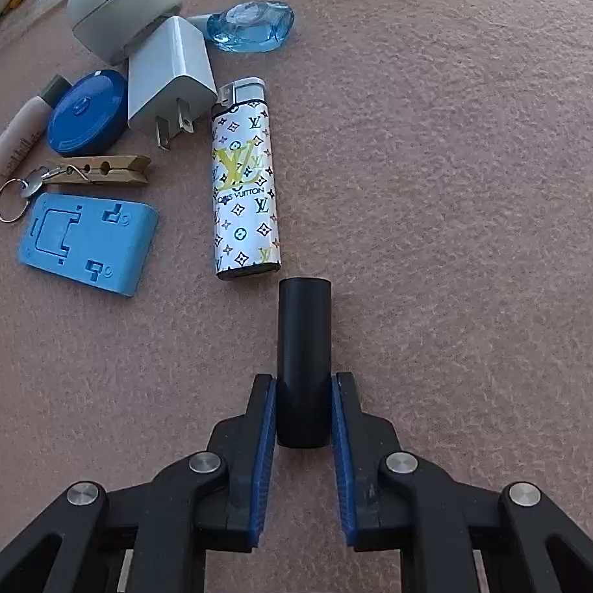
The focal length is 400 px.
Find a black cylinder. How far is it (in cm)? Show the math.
Pixel: (304, 338)
Endpoints: (302, 448), (306, 277)
Size in the image = √((306 - 302)² + (448 - 277)²) = 171 px
Real size ≈ 5.3 cm
Depth = focal length · real size / size in the image = 400 · 5.3 / 171 = 12.4 cm
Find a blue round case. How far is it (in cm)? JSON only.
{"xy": [86, 113], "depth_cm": 15.8}
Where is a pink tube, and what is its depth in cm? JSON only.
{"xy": [19, 136], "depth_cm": 16.7}
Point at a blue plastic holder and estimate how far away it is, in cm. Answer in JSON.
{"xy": [86, 243], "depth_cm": 14.9}
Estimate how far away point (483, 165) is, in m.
0.132
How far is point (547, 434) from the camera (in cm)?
10.9
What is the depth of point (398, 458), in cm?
8.0
